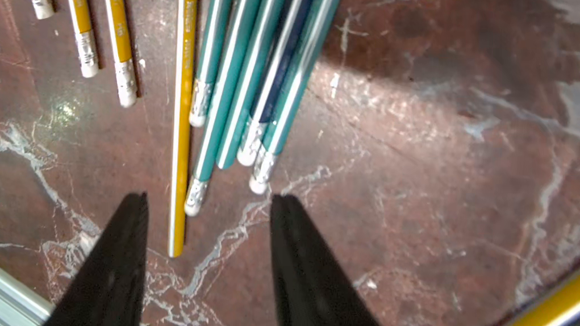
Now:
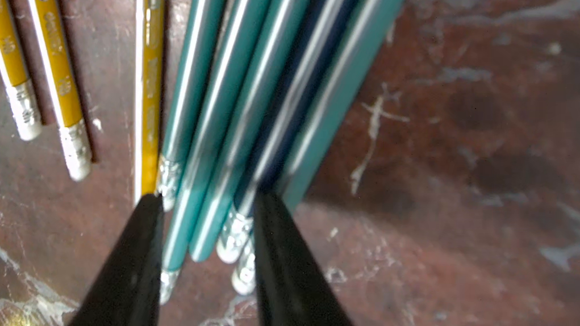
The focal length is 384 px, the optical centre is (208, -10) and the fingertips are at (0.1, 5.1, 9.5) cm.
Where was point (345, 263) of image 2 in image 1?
[330, 159]
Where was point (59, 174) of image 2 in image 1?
[109, 111]
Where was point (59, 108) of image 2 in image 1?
[116, 47]
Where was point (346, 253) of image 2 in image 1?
[330, 150]
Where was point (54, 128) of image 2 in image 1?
[109, 68]
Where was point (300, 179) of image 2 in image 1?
[296, 88]
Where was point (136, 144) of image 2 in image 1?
[175, 74]
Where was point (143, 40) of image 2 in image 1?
out of view
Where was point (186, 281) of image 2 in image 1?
[208, 196]
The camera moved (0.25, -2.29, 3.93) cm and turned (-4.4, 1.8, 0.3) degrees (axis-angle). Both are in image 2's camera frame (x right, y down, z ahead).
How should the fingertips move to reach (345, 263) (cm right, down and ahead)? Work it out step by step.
Match in image 1: (330, 159)
Lens distortion: small
Corrected for the turn = (330, 159) rotated by (4.4, -1.8, -0.3) degrees = (314, 123)
Disparity in y = 123 - 263 = -140 px
Pixels from centre = 123 - (-10) = 133 px
Depth = (focal length * move down - pixels from centre * move ahead) / disparity = (384 * (-2.29) - 133 * 3.93) / (-140) = (-879.36 - 522.69) / (-140) = -1402.05 / (-140) = 10.0 cm
Right of the camera: about 3.6 cm
Down from the camera: about 6.6 cm
Offset = (right, down, depth) - fingertips = (3.6, 6.6, 10.0) - (0.1, 5.1, 9.5) = (3.5, 1.5, 0.5) cm
Is that point where the fingertips would close? maybe
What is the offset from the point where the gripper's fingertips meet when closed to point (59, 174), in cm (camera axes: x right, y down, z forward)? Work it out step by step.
Match in image 1: (109, 111)
Lens distortion: small
Corrected for the turn = (109, 111) rotated by (4.4, -1.8, -0.3) degrees = (99, 81)
Disparity in y = 81 - 174 = -93 px
Pixels from centre = 81 - (-10) = 91 px
Depth = (focal length * move down - pixels from centre * move ahead) / disparity = (384 * (-2.29) - 91 * 3.93) / (-93) = (-879.36 - 357.63) / (-93) = -1236.99 / (-93) = 13.3 cm
Right of the camera: about -5.1 cm
Down from the camera: about 6.0 cm
Offset = (right, down, depth) - fingertips = (-5.1, 6.0, 13.3) - (0.1, 5.1, 9.5) = (-5.2, 0.9, 3.8) cm
Is that point where the fingertips would close? no
